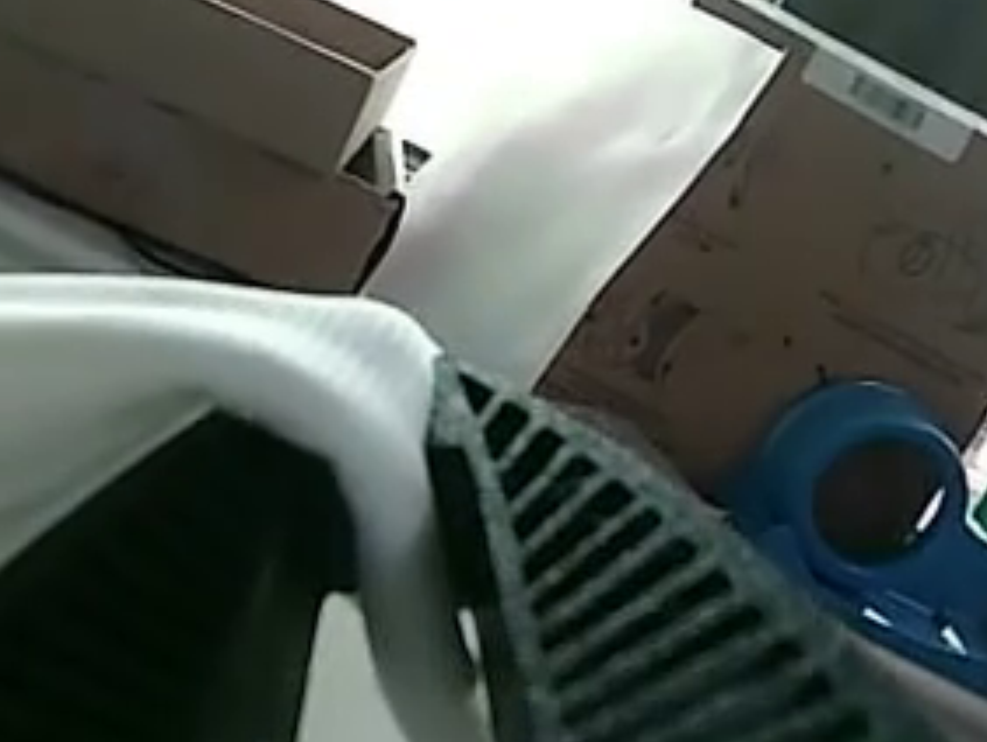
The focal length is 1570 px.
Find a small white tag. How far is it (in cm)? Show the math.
Location: (838, 78)
Endpoints: (809, 59), (964, 147)
Span in the image = √((964 - 809)² + (147 - 59)²) = 178 px
Actual span ≈ 6.9 cm
Depth = focal length × actual span / span in the image = 1570 × 6.9 / 178 = 60.9 cm
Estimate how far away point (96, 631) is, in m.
0.097
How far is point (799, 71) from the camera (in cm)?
60.5
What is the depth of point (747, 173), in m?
0.613
